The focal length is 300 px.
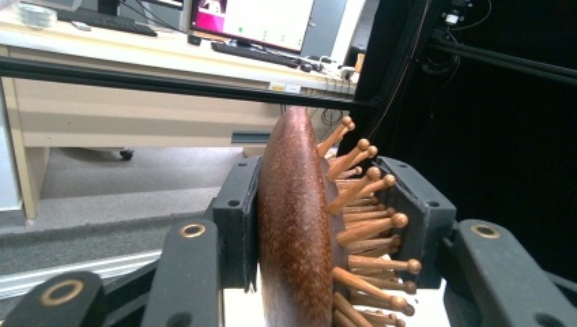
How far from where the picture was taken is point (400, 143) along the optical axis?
56.36 inches

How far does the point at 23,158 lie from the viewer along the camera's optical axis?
1067 mm

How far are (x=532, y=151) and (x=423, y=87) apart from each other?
1.616 ft

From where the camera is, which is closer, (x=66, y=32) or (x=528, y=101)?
(x=66, y=32)

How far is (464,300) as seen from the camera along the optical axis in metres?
0.066

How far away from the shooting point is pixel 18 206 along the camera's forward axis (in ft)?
3.669

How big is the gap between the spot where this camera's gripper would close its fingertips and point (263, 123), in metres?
1.402

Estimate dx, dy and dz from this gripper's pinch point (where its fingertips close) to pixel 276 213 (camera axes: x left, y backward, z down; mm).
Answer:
(13, 41, 5)

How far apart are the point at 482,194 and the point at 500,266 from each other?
1.373 m

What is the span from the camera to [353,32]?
424.8 centimetres

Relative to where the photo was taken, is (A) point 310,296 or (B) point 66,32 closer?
(A) point 310,296

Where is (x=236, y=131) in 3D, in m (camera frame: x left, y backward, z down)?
(0.259, -1.446, -0.156)

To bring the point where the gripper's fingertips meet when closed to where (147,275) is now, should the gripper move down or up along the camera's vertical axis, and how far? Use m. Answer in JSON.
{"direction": "down", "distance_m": 0.017}

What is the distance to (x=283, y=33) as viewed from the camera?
5.300 ft

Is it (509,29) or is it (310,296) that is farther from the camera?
(509,29)

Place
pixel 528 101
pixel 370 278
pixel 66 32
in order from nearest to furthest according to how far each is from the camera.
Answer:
pixel 370 278, pixel 66 32, pixel 528 101

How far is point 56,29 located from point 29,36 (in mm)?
95

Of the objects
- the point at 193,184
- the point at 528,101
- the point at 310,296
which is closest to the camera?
the point at 310,296

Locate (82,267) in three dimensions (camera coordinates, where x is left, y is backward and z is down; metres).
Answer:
(0.743, -1.052, 0.374)

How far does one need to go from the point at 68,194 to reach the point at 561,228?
6.459ft

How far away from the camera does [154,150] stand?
1.866 metres

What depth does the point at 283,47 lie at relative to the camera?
165.2 cm

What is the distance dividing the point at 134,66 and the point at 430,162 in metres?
1.310

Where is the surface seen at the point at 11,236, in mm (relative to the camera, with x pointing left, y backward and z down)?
(1030, -1089, 270)

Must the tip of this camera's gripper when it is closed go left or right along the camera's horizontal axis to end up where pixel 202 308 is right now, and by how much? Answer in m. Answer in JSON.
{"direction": "left", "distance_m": 0.024}

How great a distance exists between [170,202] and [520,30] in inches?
64.17

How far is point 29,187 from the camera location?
3.649ft
